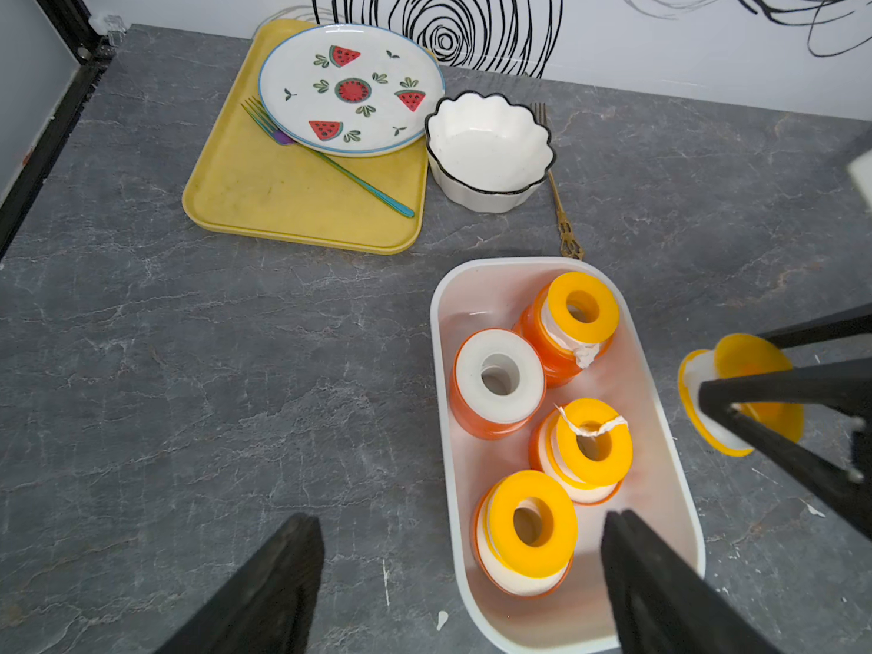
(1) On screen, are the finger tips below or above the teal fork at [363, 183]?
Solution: below
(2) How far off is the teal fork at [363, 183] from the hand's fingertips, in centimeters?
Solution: 37.5
